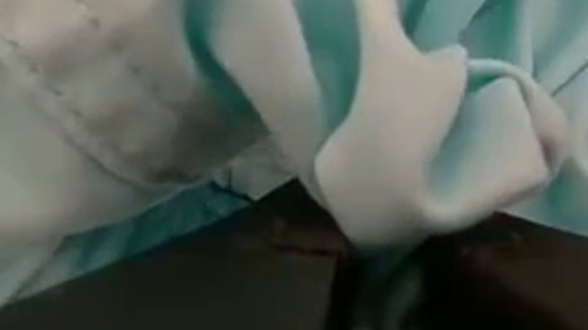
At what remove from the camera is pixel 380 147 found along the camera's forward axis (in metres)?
0.082

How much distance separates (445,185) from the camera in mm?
86

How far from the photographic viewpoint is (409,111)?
84 millimetres

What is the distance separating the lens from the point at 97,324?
4.4 cm

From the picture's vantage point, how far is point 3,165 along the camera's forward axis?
0.092 m

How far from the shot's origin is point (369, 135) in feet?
0.271

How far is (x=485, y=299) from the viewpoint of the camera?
0.066m

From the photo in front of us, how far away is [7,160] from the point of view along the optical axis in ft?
0.303

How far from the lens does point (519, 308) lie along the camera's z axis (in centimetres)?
5.9
